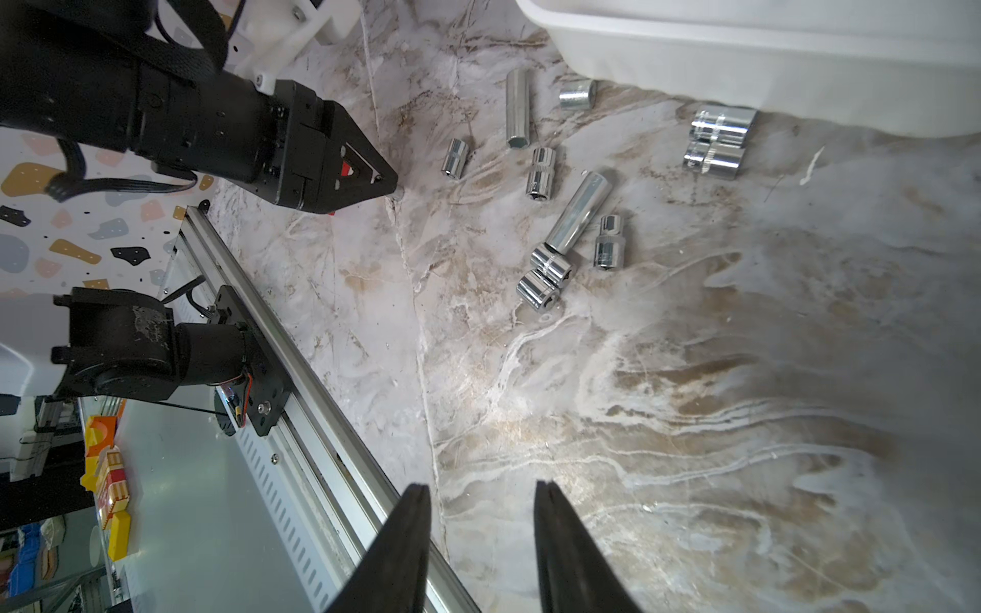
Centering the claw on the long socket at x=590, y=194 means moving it 63 millimetres right and 51 millimetres up.
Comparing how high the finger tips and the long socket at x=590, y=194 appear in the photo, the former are lower.
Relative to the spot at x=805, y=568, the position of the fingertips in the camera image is higher.
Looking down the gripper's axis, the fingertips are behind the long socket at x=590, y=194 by 150 millimetres.
